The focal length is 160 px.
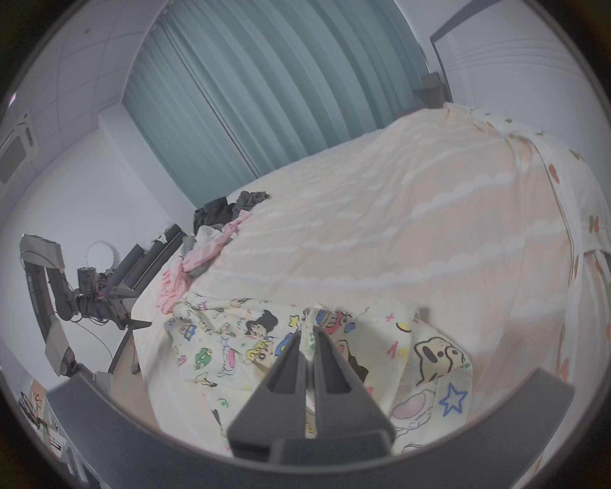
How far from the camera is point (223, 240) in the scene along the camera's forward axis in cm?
55.5

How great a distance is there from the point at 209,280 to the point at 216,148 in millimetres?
1742

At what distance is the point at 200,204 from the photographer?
7.702ft

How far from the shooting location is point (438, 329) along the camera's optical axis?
111mm

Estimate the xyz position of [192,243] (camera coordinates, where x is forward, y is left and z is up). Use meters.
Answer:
(0.545, 0.425, 0.006)

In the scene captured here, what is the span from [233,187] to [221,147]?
51.2cm

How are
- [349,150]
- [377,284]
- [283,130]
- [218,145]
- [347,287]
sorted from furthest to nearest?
[218,145] → [283,130] → [349,150] → [347,287] → [377,284]

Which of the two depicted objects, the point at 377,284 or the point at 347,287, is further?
the point at 347,287

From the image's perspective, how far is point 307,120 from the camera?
1.120 metres

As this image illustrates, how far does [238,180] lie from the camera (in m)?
1.781

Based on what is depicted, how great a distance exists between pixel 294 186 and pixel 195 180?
207.1 cm

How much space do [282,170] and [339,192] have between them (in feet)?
2.834

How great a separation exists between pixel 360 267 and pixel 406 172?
0.172 m

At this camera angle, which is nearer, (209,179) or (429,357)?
(429,357)

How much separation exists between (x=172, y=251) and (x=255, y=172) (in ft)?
5.680

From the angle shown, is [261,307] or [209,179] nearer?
[261,307]

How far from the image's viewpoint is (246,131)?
1320 mm

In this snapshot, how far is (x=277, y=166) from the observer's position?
151.6 centimetres

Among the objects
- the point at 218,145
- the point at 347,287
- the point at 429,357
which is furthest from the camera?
the point at 218,145

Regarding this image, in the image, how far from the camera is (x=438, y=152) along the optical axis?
0.595 ft

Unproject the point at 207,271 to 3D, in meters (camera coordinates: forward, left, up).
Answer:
(0.488, 0.318, -0.087)

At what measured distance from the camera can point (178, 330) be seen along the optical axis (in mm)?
302

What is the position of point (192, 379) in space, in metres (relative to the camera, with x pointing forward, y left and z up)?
(0.184, 0.181, -0.214)
